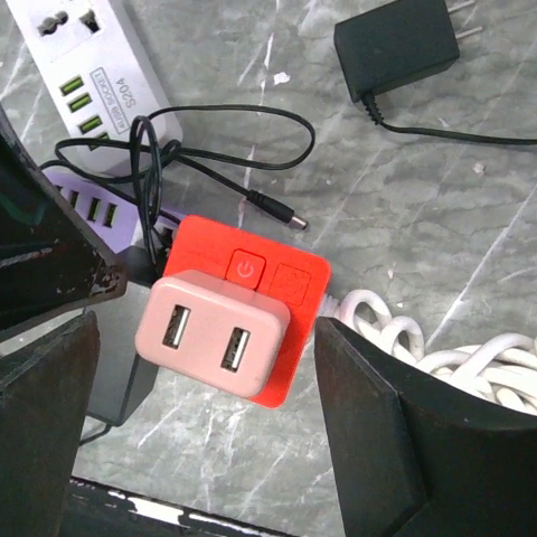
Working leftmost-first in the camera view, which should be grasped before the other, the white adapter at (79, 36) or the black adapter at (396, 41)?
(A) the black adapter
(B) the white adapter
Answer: B
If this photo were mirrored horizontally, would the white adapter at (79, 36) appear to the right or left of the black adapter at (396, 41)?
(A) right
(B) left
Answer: A
